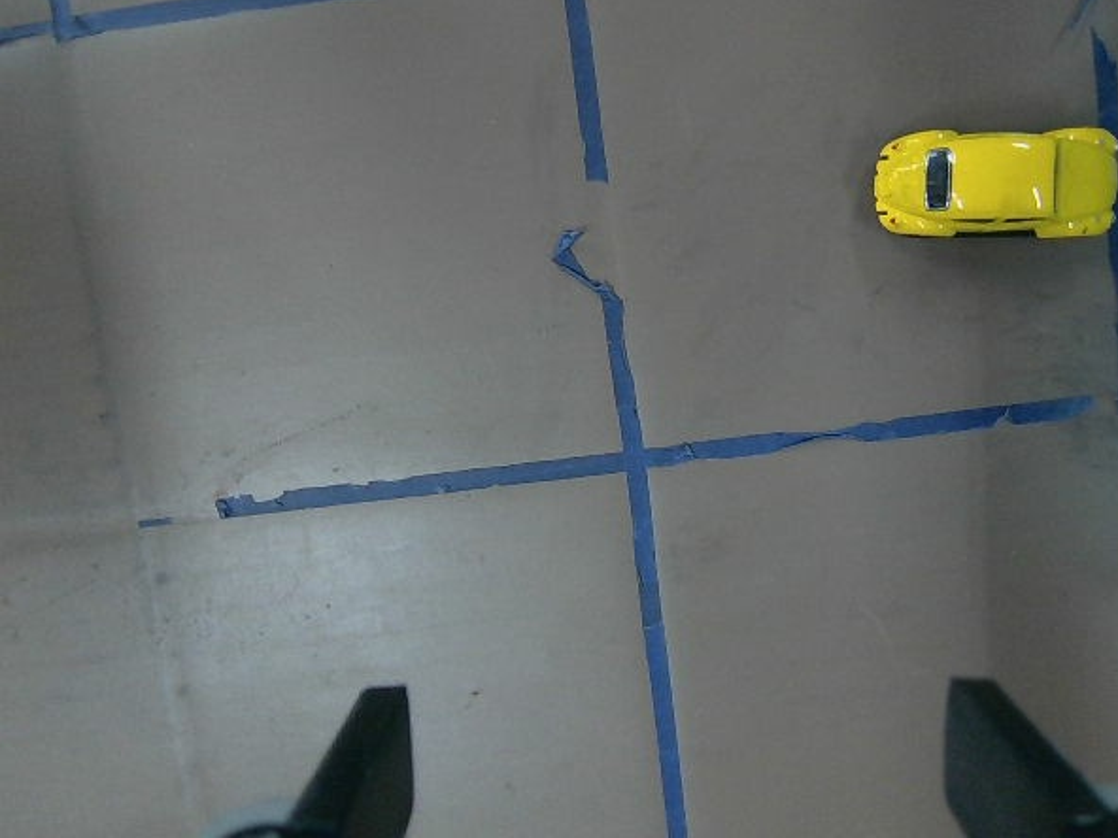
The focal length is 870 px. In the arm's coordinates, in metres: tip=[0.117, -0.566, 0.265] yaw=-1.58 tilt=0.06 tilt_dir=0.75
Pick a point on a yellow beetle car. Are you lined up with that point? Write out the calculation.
Yellow beetle car: at (947, 182)
Going straight down, the gripper lands at: (657, 476)
Error right in the picture: about 0.124 m
Error up in the picture: about 0.133 m
Picture right, in the arm's axes = (cos(yaw), sin(yaw)) = (cos(-1.58), sin(-1.58)) = (-0.009, -1.000)
Picture up, in the arm's axes = (-sin(yaw), cos(yaw)) = (1.000, -0.009)
Move = error right * picture right + error up * picture up = 0.124 * (-0.009, -1.000) + 0.133 * (1.000, -0.009) = (0.132, -0.125) m
Target = tip + move = (0.117, -0.566) + (0.132, -0.125) = (0.249, -0.691) m
Length of the move = sqrt(0.132^2 + (-0.125)^2) = 0.182 m
Lined up (within 0.02 m)? 0.182 >= 0.02, so no
